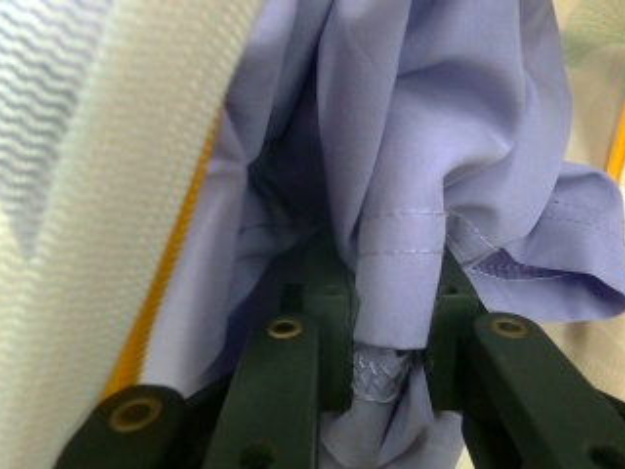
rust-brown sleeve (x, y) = Can't see any rust-brown sleeve.
